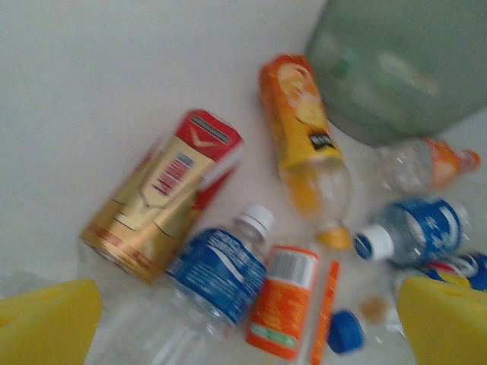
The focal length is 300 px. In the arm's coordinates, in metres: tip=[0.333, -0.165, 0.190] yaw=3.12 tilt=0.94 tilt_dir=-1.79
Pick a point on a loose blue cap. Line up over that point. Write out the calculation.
Loose blue cap: at (346, 332)
Where the gripper would land: (203, 313)
Offset right in the image ≈ 0.111 m
Offset up in the image ≈ -0.013 m
Image right, in the arm's axes = (cos(yaw), sin(yaw)) = (cos(3.12), sin(3.12)) = (-1.000, 0.022)
Image up, in the arm's axes = (-sin(yaw), cos(yaw)) = (-0.022, -1.000)
Move = offset right × image right + offset up × image up = 0.111 × (-1.000, 0.022) + (-0.013) × (-0.022, -1.000) = (-0.111, 0.015) m
Target = tip + move = (0.333, -0.165) + (-0.111, 0.015) = (0.222, -0.150) m
Length of the move = √((-0.111)² + 0.015²) = 0.112 m
Lined up already (within 0.02 m)? 0.112 ≥ 0.02, so no
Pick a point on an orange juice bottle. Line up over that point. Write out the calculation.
Orange juice bottle: at (304, 129)
Where the gripper would land: (203, 313)
Offset right in the image ≈ 0.086 m
Offset up in the image ≈ 0.157 m
Image right, in the arm's axes = (cos(yaw), sin(yaw)) = (cos(3.12), sin(3.12)) = (-1.000, 0.022)
Image up, in the arm's axes = (-sin(yaw), cos(yaw)) = (-0.022, -1.000)
Move = offset right × image right + offset up × image up = 0.086 × (-1.000, 0.022) + 0.157 × (-0.022, -1.000) = (-0.089, -0.155) m
Target = tip + move = (0.333, -0.165) + (-0.089, -0.155) = (0.244, -0.320) m
Length of the move = √((-0.089)² + (-0.155)²) = 0.179 m
Lined up already (within 0.02 m)? 0.179 ≥ 0.02, so no
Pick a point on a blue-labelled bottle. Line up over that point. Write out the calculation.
Blue-labelled bottle: at (217, 277)
Where the gripper would land: (203, 313)
Offset right in the image ≈ 0.009 m
Offset up in the image ≈ 0.023 m
Image right, in the arm's axes = (cos(yaw), sin(yaw)) = (cos(3.12), sin(3.12)) = (-1.000, 0.022)
Image up, in the arm's axes = (-sin(yaw), cos(yaw)) = (-0.022, -1.000)
Move = offset right × image right + offset up × image up = 0.009 × (-1.000, 0.022) + 0.023 × (-0.022, -1.000) = (-0.010, -0.023) m
Target = tip + move = (0.333, -0.165) + (-0.010, -0.023) = (0.323, -0.188) m
Length of the move = √((-0.010)² + (-0.023)²) = 0.025 m
Lined up already (within 0.02 m)? 0.025 ≥ 0.02, so no
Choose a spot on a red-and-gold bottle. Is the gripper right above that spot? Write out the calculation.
Red-and-gold bottle: at (163, 193)
Where the gripper would land: (203, 313)
Offset right in the image ≈ -0.034 m
Offset up in the image ≈ 0.079 m
Image right, in the arm's axes = (cos(yaw), sin(yaw)) = (cos(3.12), sin(3.12)) = (-1.000, 0.022)
Image up, in the arm's axes = (-sin(yaw), cos(yaw)) = (-0.022, -1.000)
Move = offset right × image right + offset up × image up = -0.034 × (-1.000, 0.022) + 0.079 × (-0.022, -1.000) = (0.032, -0.080) m
Target = tip + move = (0.333, -0.165) + (0.032, -0.080) = (0.365, -0.245) m
Length of the move = √(0.032² + (-0.080)²) = 0.086 m
Lined up (within 0.02 m)? 0.086 ≥ 0.02, so no
